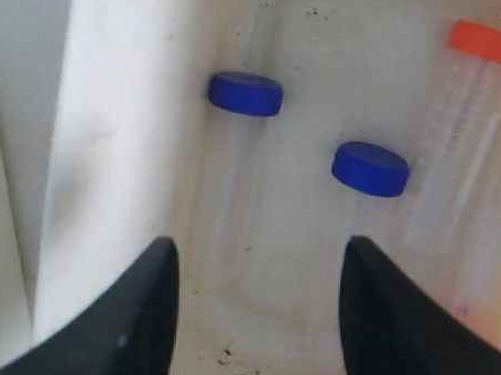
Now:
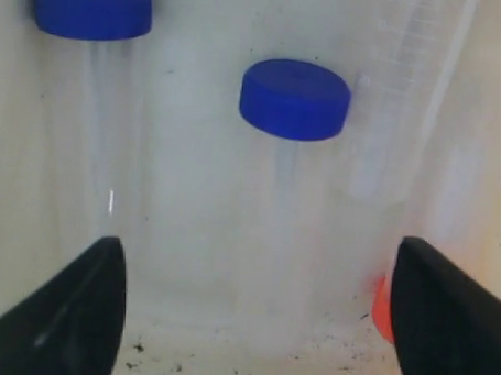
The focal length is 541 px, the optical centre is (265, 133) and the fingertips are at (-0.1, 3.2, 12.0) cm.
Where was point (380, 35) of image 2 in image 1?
[433, 132]
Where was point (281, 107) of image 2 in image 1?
[363, 168]
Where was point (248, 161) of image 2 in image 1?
[331, 211]
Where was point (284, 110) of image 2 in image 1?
[365, 171]
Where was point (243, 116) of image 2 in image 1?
[334, 174]
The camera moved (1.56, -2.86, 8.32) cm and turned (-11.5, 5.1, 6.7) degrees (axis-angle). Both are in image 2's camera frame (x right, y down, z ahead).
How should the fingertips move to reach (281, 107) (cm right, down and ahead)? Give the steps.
In image 1: (363, 168)
Lens distortion: small
Corrected for the turn = (363, 168) rotated by (11.5, -5.1, -6.7) degrees = (312, 50)
Shift in y = 50 − 107 = -57 px
Pixels from centre = 50 − 133 = -83 px
Depth = (focal length × move down − pixels from centre × move ahead) / shift = (541 × (-2.86) − (-83) × 8.32) / (-57) = (-1547.26 − (-690.56)) / (-57) = -856.7 / (-57) = 15.0 cm
Right of the camera = (x − centre x) × depth / focal length = (281 − 265) × 15.0 / 541 = 0.4 cm
Down from the camera = (y − centre y) × depth / focal length = (107 − 133) × 15.0 / 541 = -0.7 cm
From the fingertips = (right, down, depth) − fingertips = (0.4, -0.7, 15.0) − (-0.1, 3.2, 12.0) = (0.5, -3.9, 3.0) cm
Between the fingers? no
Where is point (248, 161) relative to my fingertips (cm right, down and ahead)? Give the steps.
In image 1: (331, 211)
Lens distortion: small
Corrected for the turn = (331, 211) rotated by (11.5, -5.1, -6.7) degrees = (284, 97)
Shift in y = 97 − 161 = -64 px
Pixels from centre = 97 − 133 = -36 px
Depth = (focal length × move down − pixels from centre × move ahead) / shift = (541 × (-2.86) − (-36) × 8.32) / (-64) = (-1547.26 − (-299.52)) / (-64) = -1247.74 / (-64) = 19.5 cm
Right of the camera = (x − centre x) × depth / focal length = (248 − 265) × 19.5 / 541 = -0.6 cm
Down from the camera = (y − centre y) × depth / focal length = (161 − 133) × 19.5 / 541 = 1.0 cm
From the fingertips = (right, down, depth) − fingertips = (-0.6, 1.0, 19.5) − (-0.1, 3.2, 12.0) = (-0.5, -2.2, 7.5) cm
Between the fingers? no
